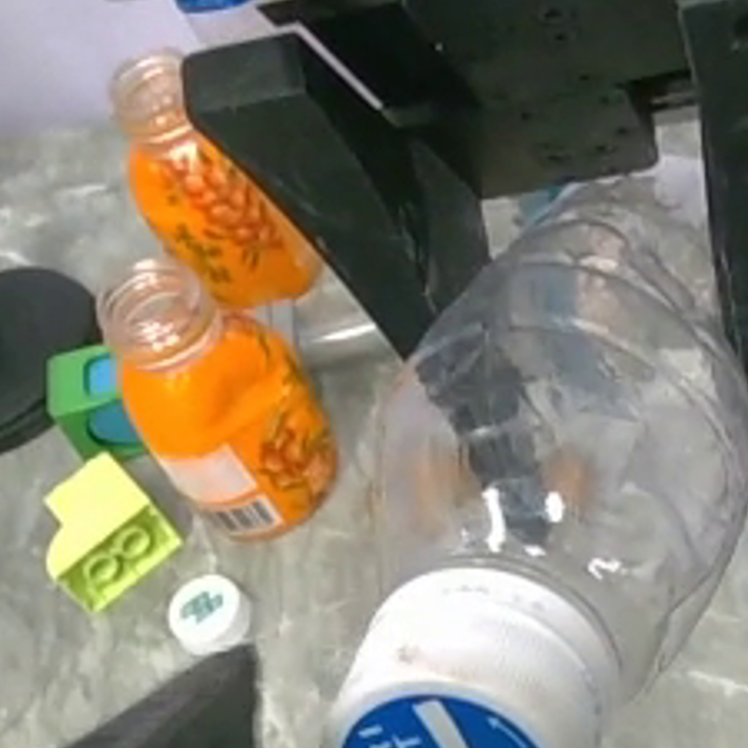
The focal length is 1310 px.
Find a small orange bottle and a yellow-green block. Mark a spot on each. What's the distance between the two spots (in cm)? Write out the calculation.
Small orange bottle: pixel (224, 407), depth ~ 47.6 cm
Yellow-green block: pixel (114, 540), depth ~ 51.9 cm
Offset in the image plane ~ 7.4 cm
Depth offset = 51.9 - 47.6 = 4.3 cm
Straight-line distance = sqrt(offset in the image plane**2 + depth offset**2) = sqrt(7.4**2 + 4.3**2) = 8.6 cm
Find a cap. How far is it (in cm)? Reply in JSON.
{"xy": [477, 699], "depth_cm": 13.5}
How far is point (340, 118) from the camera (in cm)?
20.3
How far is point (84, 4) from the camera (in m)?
0.706
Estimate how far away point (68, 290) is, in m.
0.620
